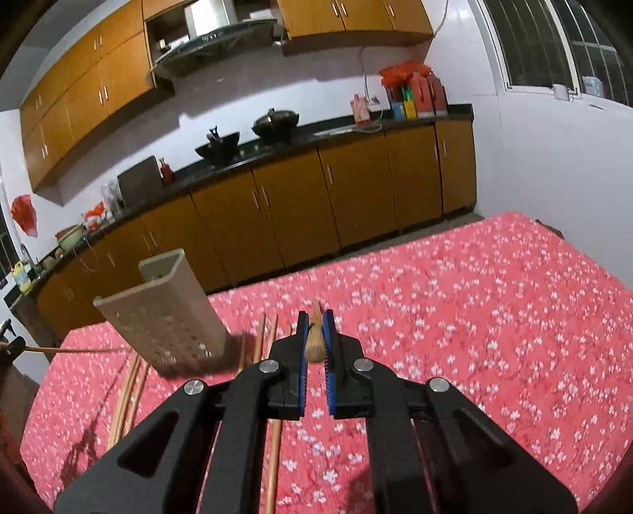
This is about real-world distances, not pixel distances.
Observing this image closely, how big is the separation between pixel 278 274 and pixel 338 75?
61.27 inches

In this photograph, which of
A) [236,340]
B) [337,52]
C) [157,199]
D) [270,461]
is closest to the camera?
[270,461]

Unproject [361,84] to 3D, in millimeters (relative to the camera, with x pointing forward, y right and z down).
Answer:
(1537, 351, -1350)

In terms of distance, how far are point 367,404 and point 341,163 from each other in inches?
53.31

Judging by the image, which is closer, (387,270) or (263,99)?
(387,270)

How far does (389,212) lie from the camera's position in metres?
1.484

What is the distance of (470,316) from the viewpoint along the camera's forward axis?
240 millimetres

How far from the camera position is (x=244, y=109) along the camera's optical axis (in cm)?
149.7

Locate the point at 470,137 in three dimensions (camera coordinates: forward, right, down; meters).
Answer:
(1.317, 1.092, -0.840)

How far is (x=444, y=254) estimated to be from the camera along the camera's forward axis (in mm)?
354

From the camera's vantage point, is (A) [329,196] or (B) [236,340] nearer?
(B) [236,340]

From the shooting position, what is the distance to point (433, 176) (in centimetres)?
141.0

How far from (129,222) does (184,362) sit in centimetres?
138.4

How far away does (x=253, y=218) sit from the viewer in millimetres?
1340

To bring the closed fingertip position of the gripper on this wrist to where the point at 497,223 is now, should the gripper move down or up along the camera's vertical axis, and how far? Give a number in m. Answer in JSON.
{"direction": "up", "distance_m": 0.104}

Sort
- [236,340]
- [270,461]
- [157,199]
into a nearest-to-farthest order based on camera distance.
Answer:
1. [270,461]
2. [236,340]
3. [157,199]

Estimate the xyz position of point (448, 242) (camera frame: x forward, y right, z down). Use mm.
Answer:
(380, 230, -26)

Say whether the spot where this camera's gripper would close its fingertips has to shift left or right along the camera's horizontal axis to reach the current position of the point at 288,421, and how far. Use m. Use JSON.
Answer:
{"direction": "left", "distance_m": 0.027}

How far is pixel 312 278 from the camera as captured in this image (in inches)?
15.22

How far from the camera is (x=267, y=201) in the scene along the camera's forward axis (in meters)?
1.309

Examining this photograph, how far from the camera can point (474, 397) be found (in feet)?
0.520

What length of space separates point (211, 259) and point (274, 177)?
2.040 ft

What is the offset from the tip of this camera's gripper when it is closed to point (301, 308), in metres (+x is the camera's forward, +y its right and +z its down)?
(0.202, -0.021, 0.034)

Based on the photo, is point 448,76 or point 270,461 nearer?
point 270,461

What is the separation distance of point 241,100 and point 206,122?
1.014ft

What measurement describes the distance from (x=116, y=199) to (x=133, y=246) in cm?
67.2

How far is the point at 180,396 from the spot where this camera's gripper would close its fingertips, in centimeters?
8.5
